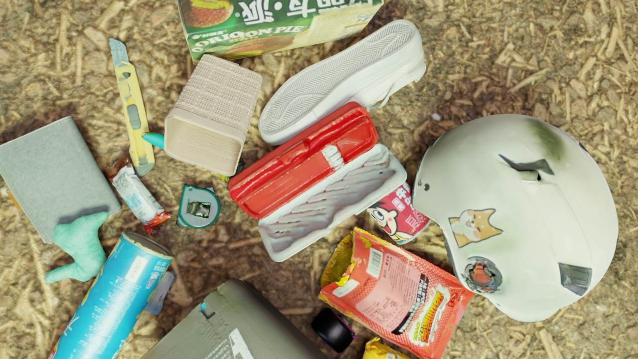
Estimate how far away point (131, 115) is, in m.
0.583
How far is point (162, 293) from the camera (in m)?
0.571
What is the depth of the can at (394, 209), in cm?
62.1
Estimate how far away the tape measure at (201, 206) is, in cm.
59.4
